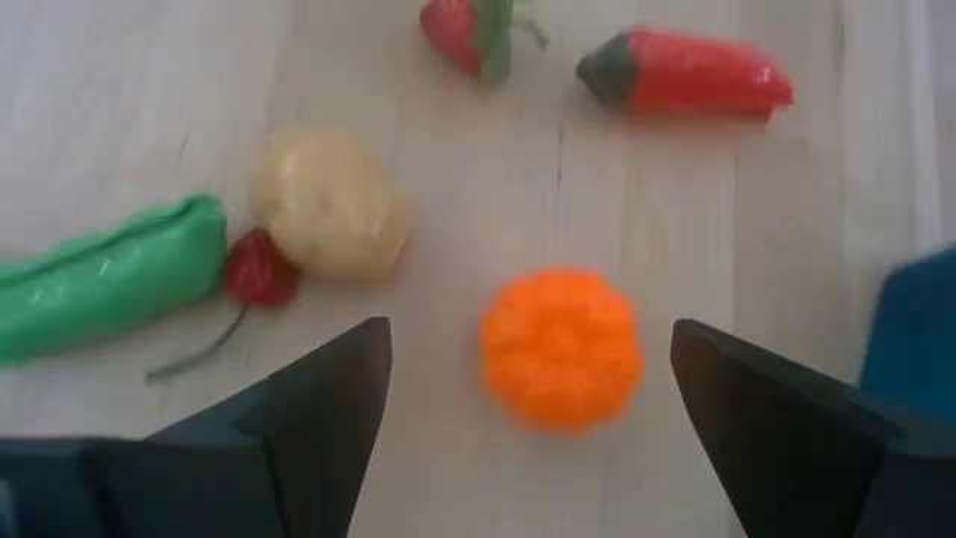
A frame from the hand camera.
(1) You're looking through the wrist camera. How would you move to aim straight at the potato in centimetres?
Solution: It needs 5.3 centimeters left and 2.0 centimeters up.
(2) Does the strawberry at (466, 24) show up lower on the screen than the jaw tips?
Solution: No.
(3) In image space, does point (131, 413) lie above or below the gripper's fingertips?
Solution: Point (131, 413) appears below the gripper's fingertips in the image.
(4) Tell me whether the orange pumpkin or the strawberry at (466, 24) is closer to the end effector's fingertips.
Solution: The answer is the orange pumpkin.
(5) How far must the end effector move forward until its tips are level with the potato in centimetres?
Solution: 4.5 centimeters along the approach axis.
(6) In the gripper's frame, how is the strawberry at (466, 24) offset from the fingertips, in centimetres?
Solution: You'd move 1.4 centimeters left, 7.6 centimeters up and 9.8 centimeters forward.
